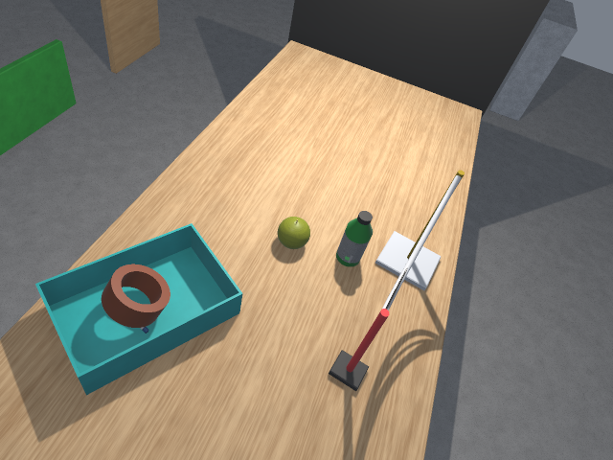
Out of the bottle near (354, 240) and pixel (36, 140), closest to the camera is the bottle near (354, 240).
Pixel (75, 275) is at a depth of 81.3 centimeters.
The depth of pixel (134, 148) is 239.1 centimeters.
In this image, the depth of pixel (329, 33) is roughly 162.3 centimeters.
